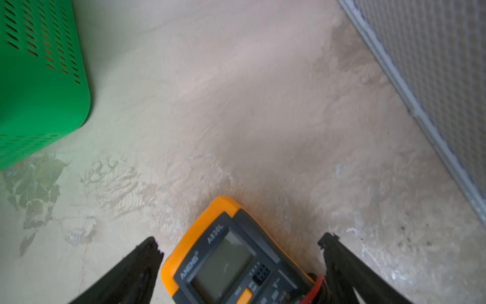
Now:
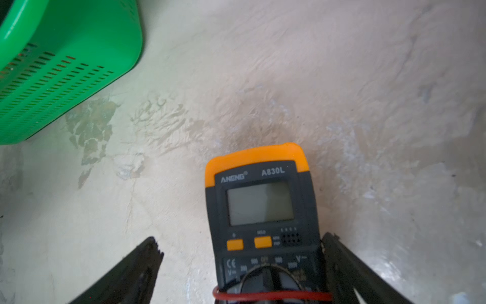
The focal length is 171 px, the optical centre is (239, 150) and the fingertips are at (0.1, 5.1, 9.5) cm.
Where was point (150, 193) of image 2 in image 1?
[103, 259]
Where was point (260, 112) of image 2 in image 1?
[209, 178]
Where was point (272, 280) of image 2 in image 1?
out of view
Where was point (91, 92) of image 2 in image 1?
[33, 151]
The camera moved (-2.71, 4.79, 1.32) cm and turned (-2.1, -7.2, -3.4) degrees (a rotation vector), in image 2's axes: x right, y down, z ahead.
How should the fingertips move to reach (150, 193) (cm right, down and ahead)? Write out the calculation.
Match in image 1: (103, 259)
Lens distortion: small, but non-square pixels can throw off triangulation
Depth by eye ≈ 18.4 cm
Right of the camera ≈ -9.6 cm
Down from the camera ≈ 4.3 cm
From the fingertips = (right, down, depth) - fingertips = (-9.6, 4.3, 18.4) - (0.1, 5.1, 9.5) = (-9.7, -0.8, 8.9) cm
Is that point where the fingertips would close? no
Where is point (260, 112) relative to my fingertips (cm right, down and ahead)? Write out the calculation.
Match in image 1: (209, 178)
Lens distortion: small
Without the rotation = (209, 178) rotated by (2.1, 7.2, 3.4) degrees = (229, 170)
Parallax in y = 170 - 112 = 58 px
Pixels from centre = 170 - 150 = 20 px
Depth = (focal length * move down - pixels from centre * move ahead) / parallax = (171 * 4.79 - 20 * 1.32) / 58 = (819.09 - 26.4) / 58 = 792.69 / 58 = 13.7 cm
Right of the camera = (x - centre x) * depth / focal length = (260 - 239) * 13.7 / 171 = 1.7 cm
Down from the camera = (y - centre y) * depth / focal length = (112 - 150) * 13.7 / 171 = -3.0 cm
From the fingertips = (right, down, depth) - fingertips = (1.7, -3.0, 13.7) - (0.1, 5.1, 9.5) = (1.6, -8.1, 4.2) cm
Is that point where the fingertips would close? no
